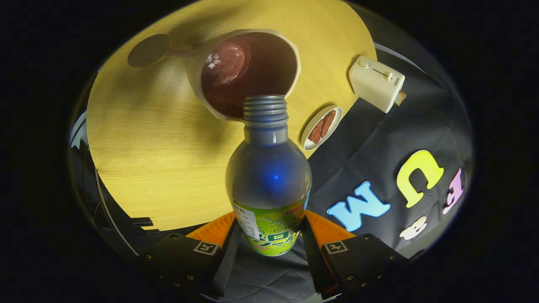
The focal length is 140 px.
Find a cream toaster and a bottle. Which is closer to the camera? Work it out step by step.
Cream toaster: pixel (376, 83), depth ≈ 24.7 cm
Bottle: pixel (268, 185), depth ≈ 7.7 cm
Compare the depths: 7.7 < 24.7
Answer: bottle
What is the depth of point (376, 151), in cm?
54.8
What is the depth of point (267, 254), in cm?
13.3
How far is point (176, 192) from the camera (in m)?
0.261
